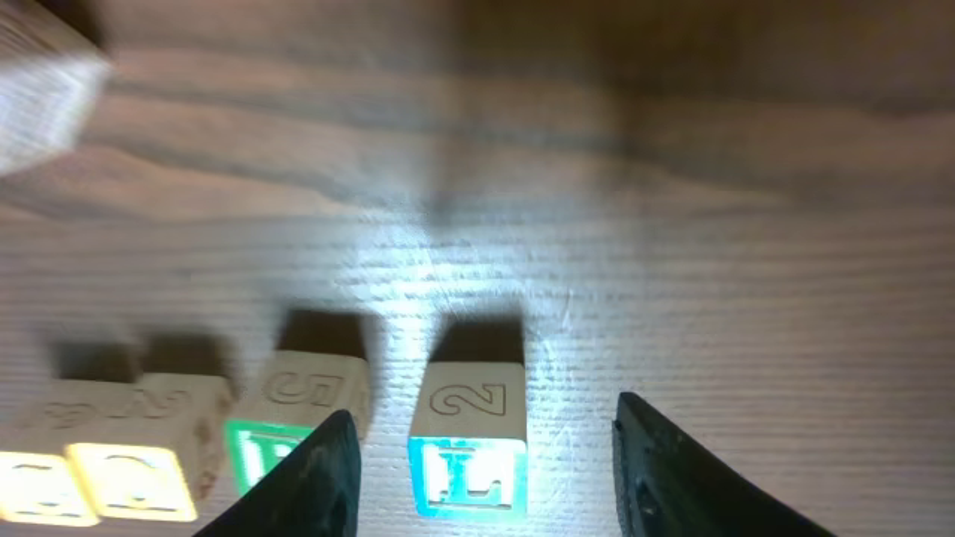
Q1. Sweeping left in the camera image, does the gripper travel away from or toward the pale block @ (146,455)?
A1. Toward.

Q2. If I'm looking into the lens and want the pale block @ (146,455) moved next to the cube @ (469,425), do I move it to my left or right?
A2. Left.

